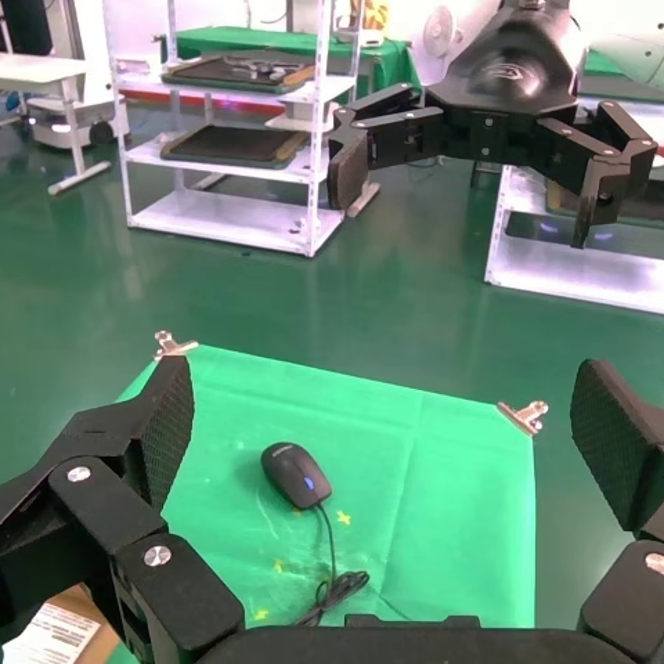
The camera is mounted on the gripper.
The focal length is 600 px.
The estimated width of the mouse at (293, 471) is 55 mm.
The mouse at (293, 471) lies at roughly 713 mm from the camera.
